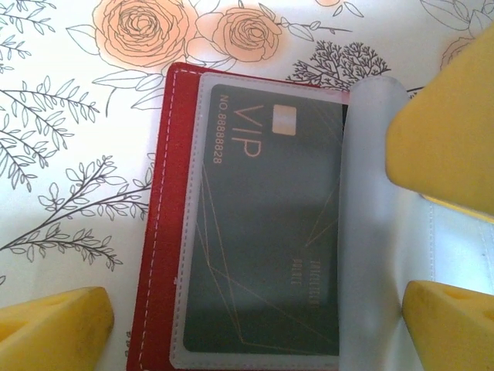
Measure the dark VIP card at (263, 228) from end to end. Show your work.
Physical span ≈ 8.7 cm
Edges: (261, 352), (266, 91)
Span in the image = √((266 − 261)² + (352 − 91)²) = 261 px
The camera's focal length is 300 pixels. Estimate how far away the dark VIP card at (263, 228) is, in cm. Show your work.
Distance = focal length × physical span / span in the image = 300 × 8.7 / 261 = 10.0 cm
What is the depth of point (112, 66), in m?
0.113
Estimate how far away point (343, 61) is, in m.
0.126
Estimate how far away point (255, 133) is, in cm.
10.5
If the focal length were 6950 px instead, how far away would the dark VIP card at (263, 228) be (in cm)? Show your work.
Distance = focal length × physical span / span in the image = 6950 × 8.7 / 261 = 231.7 cm
